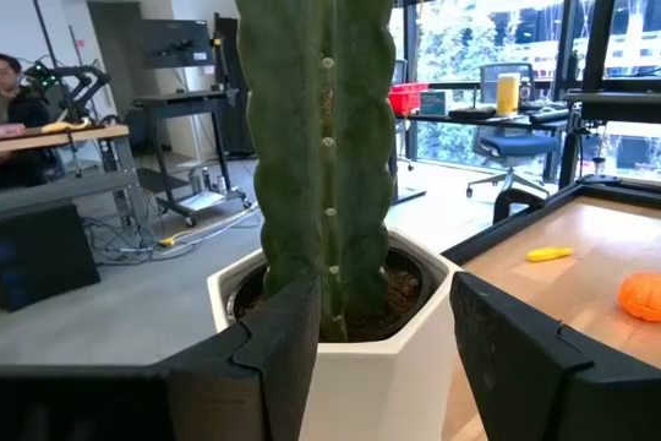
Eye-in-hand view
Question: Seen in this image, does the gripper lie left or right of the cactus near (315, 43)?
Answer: right

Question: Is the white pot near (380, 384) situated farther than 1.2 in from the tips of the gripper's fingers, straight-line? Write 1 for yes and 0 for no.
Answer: 1

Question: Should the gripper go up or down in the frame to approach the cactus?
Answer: up

